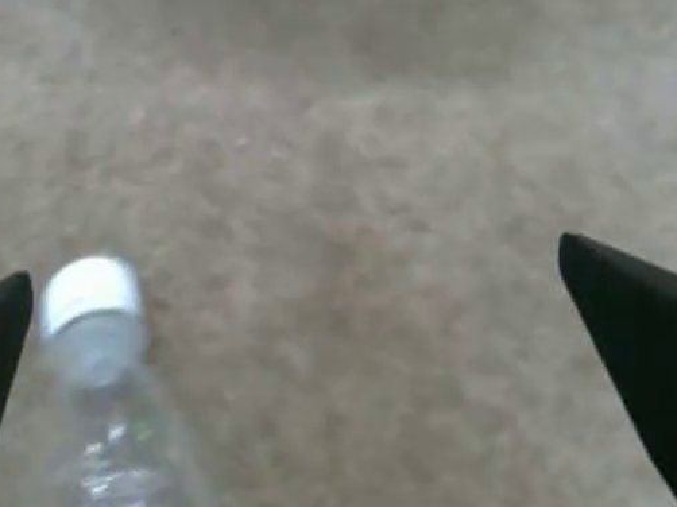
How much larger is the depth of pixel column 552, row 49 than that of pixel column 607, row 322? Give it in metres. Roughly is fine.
Looks like 0.23 m.

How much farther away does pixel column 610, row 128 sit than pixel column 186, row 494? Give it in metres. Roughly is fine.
Close to 0.16 m.

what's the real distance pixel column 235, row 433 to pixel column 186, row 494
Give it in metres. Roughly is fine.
About 0.06 m, straight-line.

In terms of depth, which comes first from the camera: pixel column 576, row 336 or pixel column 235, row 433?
Pixel column 235, row 433 is nearer.

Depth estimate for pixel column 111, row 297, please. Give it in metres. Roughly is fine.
I'd estimate 0.20 m.

